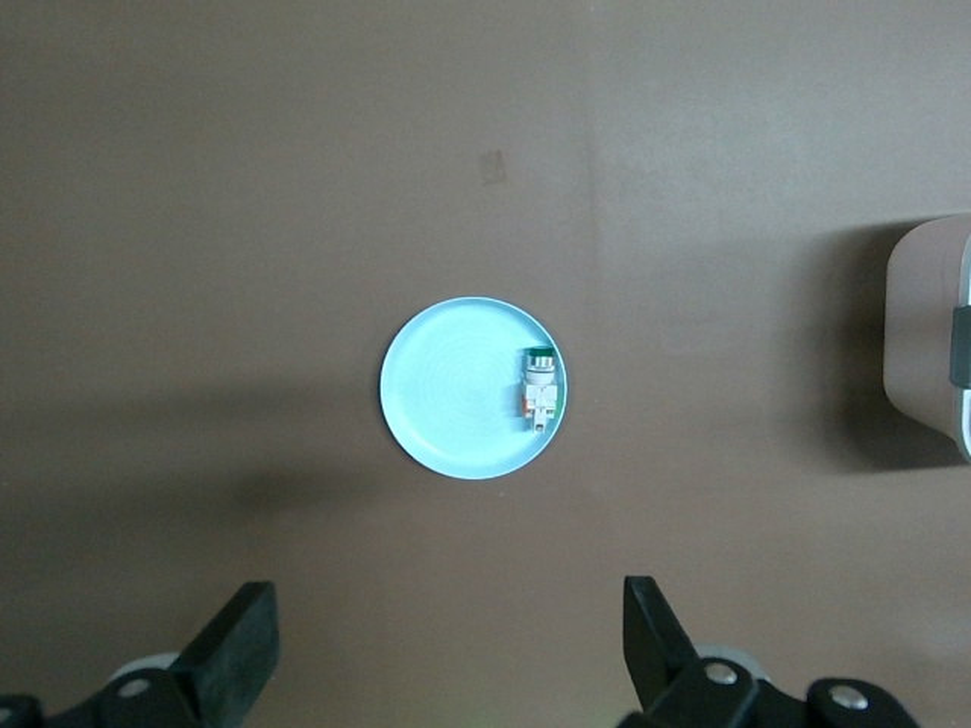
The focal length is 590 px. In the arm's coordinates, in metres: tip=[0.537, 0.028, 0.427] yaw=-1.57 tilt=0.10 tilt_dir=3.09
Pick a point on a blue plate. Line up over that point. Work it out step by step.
Blue plate: at (452, 363)
Where the gripper would land: (482, 352)
Offset right in the picture ≈ -0.029 m
Offset up in the picture ≈ -0.011 m
Picture right, in the arm's axes = (cos(yaw), sin(yaw)) = (cos(-1.57), sin(-1.57)) = (0.001, -1.000)
Picture up, in the arm's axes = (-sin(yaw), cos(yaw)) = (1.000, 0.001)
Move = offset right × picture right + offset up × picture up = -0.029 × (0.001, -1.000) + (-0.011) × (1.000, 0.001) = (-0.011, 0.029) m
New position = tip + move = (0.537, 0.028) + (-0.011, 0.029) = (0.526, 0.057) m
Distance to move = √((-0.011)² + 0.029²) = 0.031 m
Lined up before the move (within 0.02 m)? 0.031 ≥ 0.02, so no
